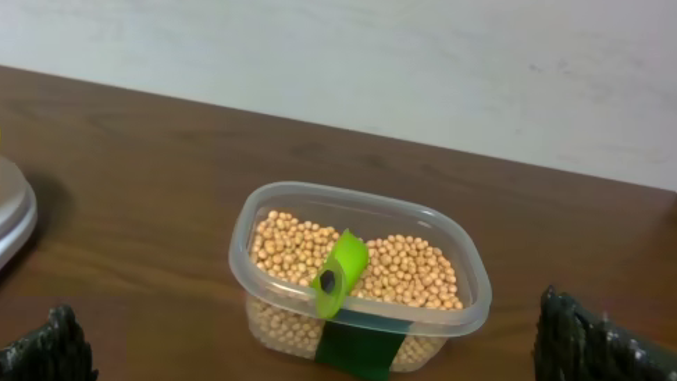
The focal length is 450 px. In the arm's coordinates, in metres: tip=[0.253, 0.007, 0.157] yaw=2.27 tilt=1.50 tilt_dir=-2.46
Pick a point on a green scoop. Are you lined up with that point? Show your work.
Green scoop: pixel (338, 281)
Going straight down, the gripper lands: below the picture
Gap right in the picture ≈ 0.027 m
Gap up in the picture ≈ 0.096 m
Picture right, in the arm's axes = (cos(yaw), sin(yaw)) = (cos(2.27), sin(2.27)) = (-0.644, 0.765)
Picture up, in the arm's axes = (-sin(yaw), cos(yaw)) = (-0.765, -0.644)
Move = gap right × picture right + gap up × picture up = 0.027 × (-0.644, 0.765) + 0.096 × (-0.765, -0.644) = (-0.091, -0.041) m
New position = tip + move = (0.253, 0.007) + (-0.091, -0.041) = (0.162, -0.034) m
Distance to move = √((-0.091)² + (-0.041)²) = 0.100 m
Lined up (within 0.02 m)? 0.100 ≥ 0.02, so no
